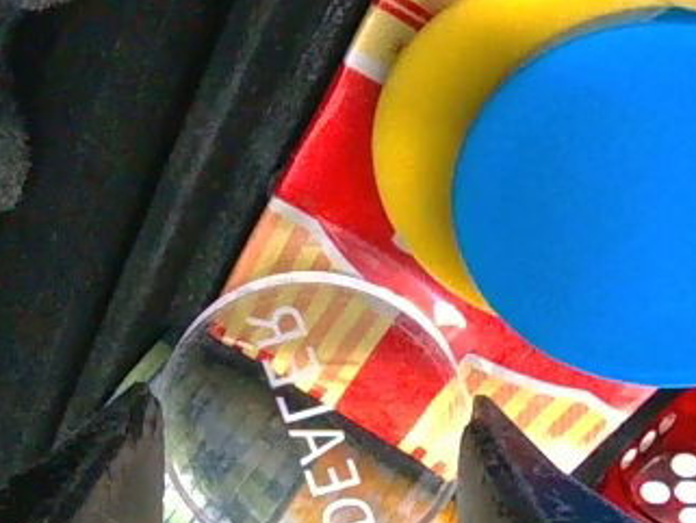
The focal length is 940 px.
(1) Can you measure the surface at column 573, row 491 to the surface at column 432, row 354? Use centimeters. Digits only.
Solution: 4.8
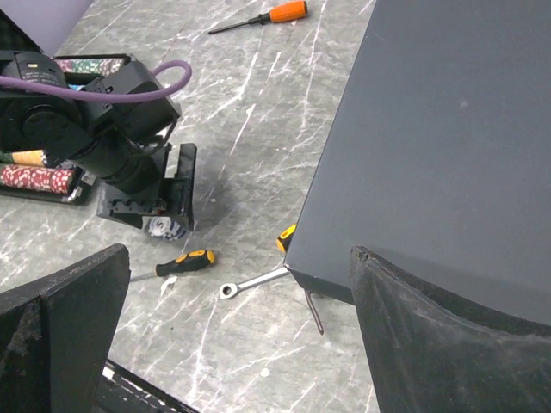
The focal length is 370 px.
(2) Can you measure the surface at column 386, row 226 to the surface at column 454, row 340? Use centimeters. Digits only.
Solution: 9.2
